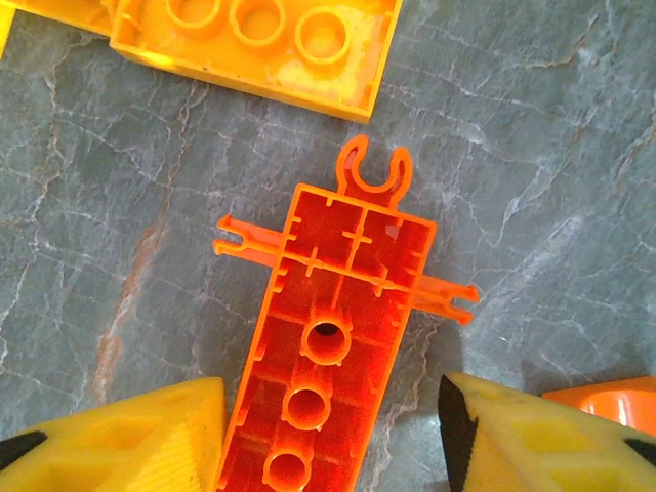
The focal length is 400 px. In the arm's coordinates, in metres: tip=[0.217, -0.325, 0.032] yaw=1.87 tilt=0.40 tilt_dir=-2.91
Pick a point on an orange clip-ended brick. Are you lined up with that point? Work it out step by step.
Orange clip-ended brick: at (333, 350)
Where the gripper would land: (328, 396)
Offset right in the picture ≈ 0.001 m
Offset up in the picture ≈ 0.010 m
Picture right, in the arm's axes = (cos(yaw), sin(yaw)) = (cos(1.87), sin(1.87)) = (-0.295, 0.956)
Picture up, in the arm's axes = (-sin(yaw), cos(yaw)) = (-0.956, -0.295)
Move = offset right * picture right + offset up * picture up = 0.001 * (-0.295, 0.956) + 0.010 * (-0.956, -0.295) = (-0.010, -0.002) m
New position = tip + move = (0.217, -0.325) + (-0.010, -0.002) = (0.207, -0.327) m
Length of the move = sqrt((-0.010)^2 + (-0.002)^2) = 0.010 m
Lined up (within 0.02 m)? 0.010 < 0.02, so yes
